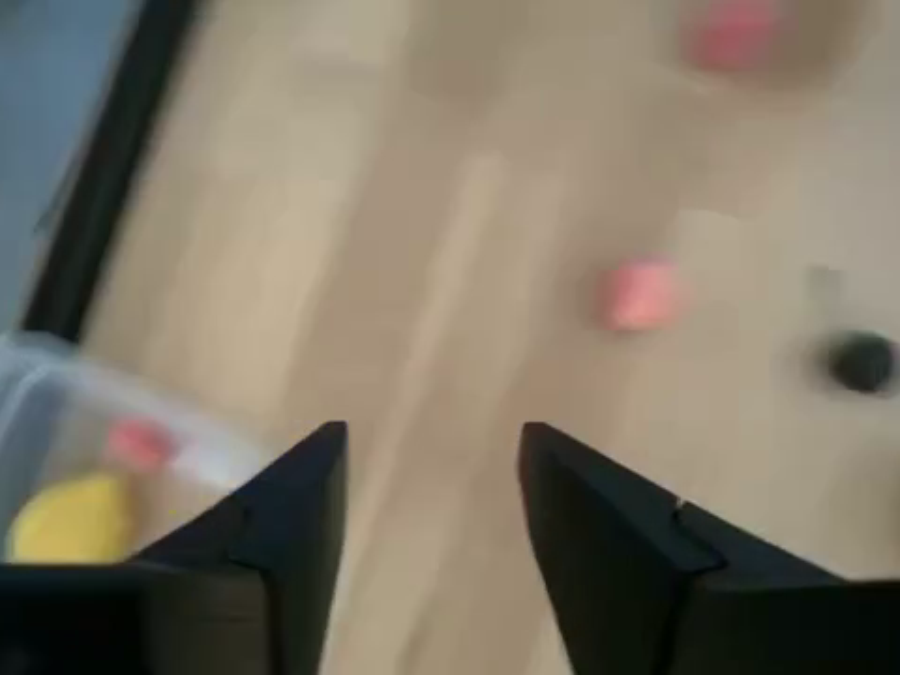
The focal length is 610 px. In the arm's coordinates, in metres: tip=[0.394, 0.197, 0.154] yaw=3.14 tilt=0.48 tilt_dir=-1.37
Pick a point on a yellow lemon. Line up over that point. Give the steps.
Yellow lemon: at (72, 525)
Going straight down, the gripper lands at: (447, 430)
Error right in the image ≈ -0.158 m
Error up in the image ≈ -0.039 m
Image right, in the arm's axes = (cos(yaw), sin(yaw)) = (cos(3.14), sin(3.14)) = (-1.000, 0.002)
Image up, in the arm's axes = (-sin(yaw), cos(yaw)) = (-0.002, -1.000)
Move = error right × image right + error up × image up = -0.158 × (-1.000, 0.002) + (-0.039) × (-0.002, -1.000) = (0.158, 0.039) m
Goal = tip + move = (0.394, 0.197) + (0.158, 0.039) = (0.552, 0.236) m
Distance to move = √(0.158² + 0.039²) = 0.163 m
Lined up before moving (within 0.02 m)? 0.163 ≥ 0.02, so no
